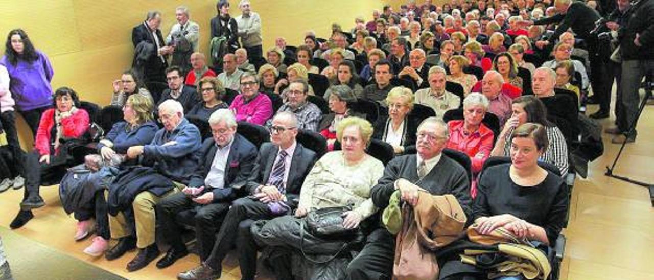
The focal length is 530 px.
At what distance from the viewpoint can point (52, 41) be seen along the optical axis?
20.5ft

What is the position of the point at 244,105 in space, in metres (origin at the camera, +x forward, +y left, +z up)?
(5.00, 0.77, 0.33)

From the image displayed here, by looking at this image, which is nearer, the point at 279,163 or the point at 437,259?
the point at 437,259

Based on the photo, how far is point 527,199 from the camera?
2.62m

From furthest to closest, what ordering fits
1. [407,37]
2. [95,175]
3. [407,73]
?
[407,37], [407,73], [95,175]

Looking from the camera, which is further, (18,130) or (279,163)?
(18,130)

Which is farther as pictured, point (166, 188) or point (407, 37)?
point (407, 37)

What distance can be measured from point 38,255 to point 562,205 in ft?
7.42

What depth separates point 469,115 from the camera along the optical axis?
11.6 ft

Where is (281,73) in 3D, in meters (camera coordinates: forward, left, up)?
(6.23, 0.53, 0.78)

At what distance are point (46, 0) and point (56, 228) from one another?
3.15 m

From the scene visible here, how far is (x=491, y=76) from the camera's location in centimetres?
419

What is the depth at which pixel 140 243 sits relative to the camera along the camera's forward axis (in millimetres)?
3617

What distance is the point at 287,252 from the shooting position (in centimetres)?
309

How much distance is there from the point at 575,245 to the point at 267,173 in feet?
6.89

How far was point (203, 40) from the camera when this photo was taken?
8.30 m

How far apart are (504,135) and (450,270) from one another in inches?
48.1

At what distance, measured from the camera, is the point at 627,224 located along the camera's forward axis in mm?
3805

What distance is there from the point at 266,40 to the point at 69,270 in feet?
28.4

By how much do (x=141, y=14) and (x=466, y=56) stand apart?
437cm

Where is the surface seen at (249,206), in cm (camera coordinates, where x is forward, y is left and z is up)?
(325, 47, -41)

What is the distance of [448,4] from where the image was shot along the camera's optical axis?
12914 millimetres

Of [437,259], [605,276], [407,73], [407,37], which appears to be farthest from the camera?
[407,37]
